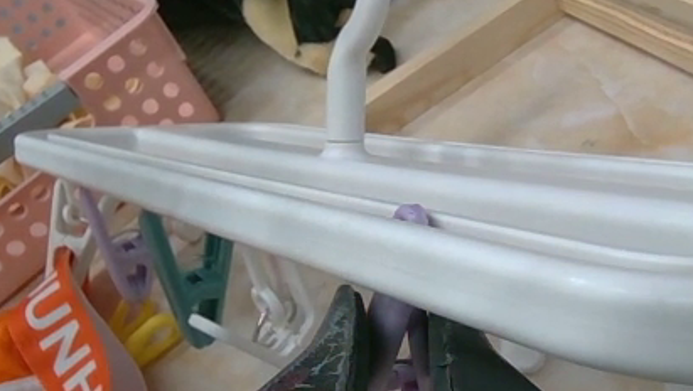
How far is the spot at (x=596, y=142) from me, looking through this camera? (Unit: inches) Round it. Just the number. 12
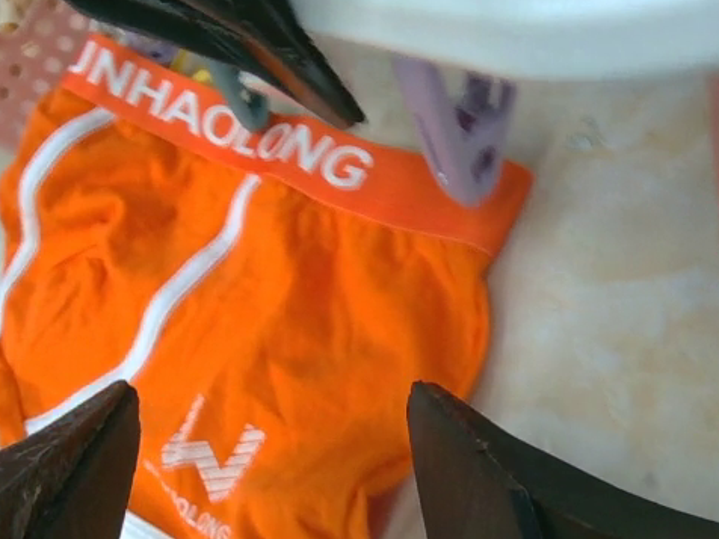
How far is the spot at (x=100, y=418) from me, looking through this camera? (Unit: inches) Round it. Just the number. 4
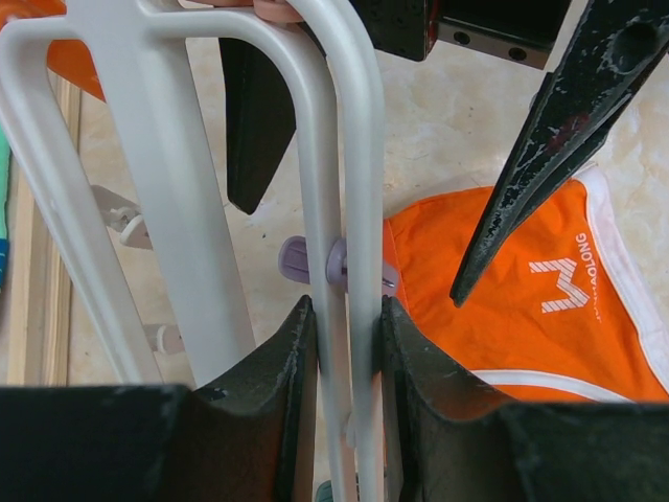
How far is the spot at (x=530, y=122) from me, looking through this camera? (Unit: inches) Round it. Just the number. 4
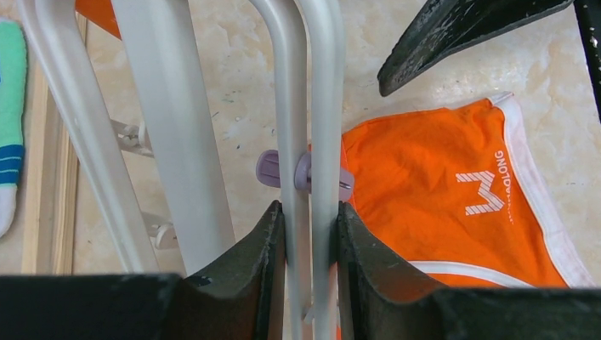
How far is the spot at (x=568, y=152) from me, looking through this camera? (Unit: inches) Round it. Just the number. 11
